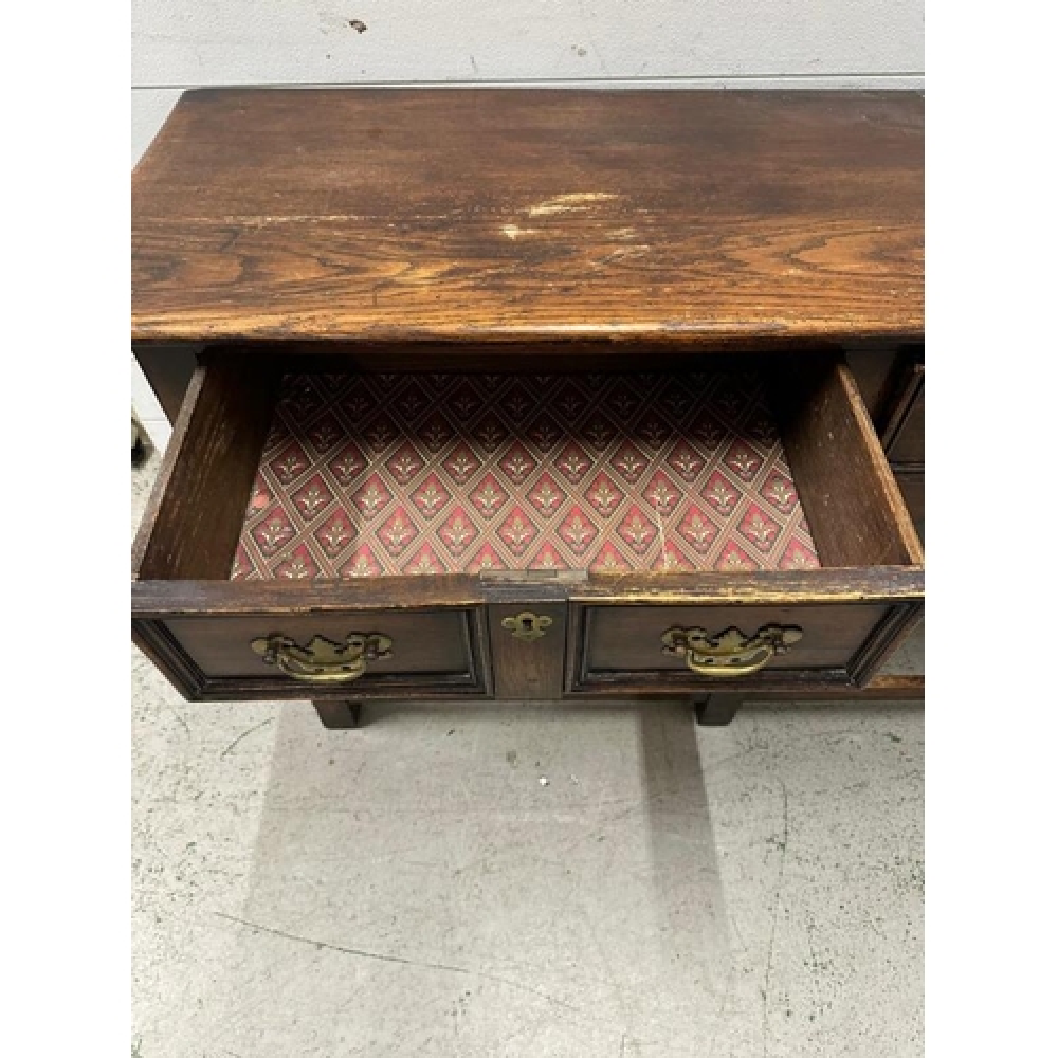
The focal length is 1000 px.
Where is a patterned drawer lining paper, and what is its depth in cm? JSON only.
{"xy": [519, 479], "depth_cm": 94.5}
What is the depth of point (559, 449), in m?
0.966
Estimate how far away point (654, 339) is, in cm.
75.3
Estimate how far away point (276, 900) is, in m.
0.995
